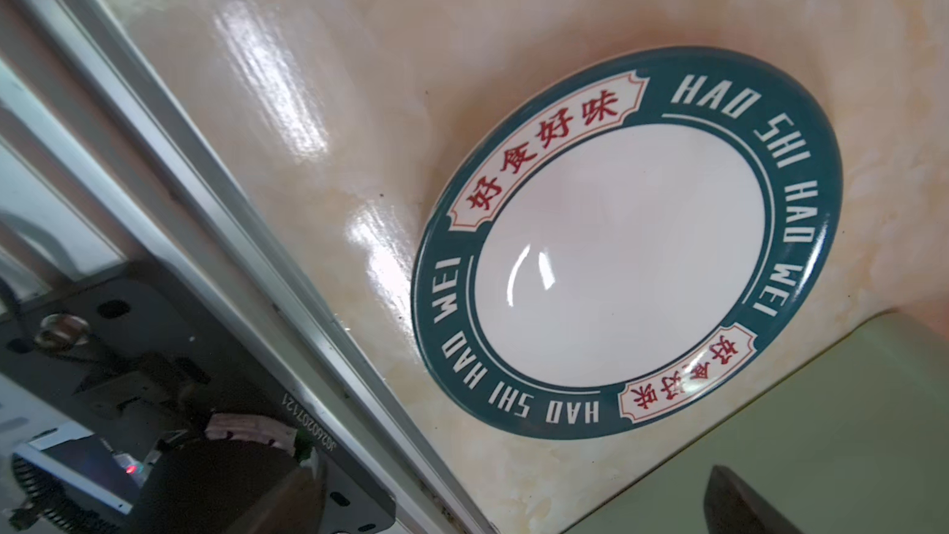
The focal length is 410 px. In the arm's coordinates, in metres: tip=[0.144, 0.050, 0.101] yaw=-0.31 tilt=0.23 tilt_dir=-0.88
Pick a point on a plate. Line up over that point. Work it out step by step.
Plate: pixel (629, 236)
Where the gripper would land: (474, 270)
Offset right in the picture: about 0.066 m
Offset up in the picture: about 0.004 m
Picture right, in the arm's axes = (cos(yaw), sin(yaw)) = (cos(-0.31), sin(-0.31)) = (0.952, -0.305)
Picture up, in the arm's axes = (-sin(yaw), cos(yaw)) = (0.305, 0.952)
Move = offset right * picture right + offset up * picture up = 0.066 * (0.952, -0.305) + 0.004 * (0.305, 0.952) = (0.064, -0.016) m
Target = tip + move = (0.144, 0.050) + (0.064, -0.016) = (0.208, 0.034) m
Distance to move = sqrt(0.064^2 + (-0.016)^2) = 0.066 m
Lined up before the move (within 0.02 m)? 0.066 >= 0.02, so no
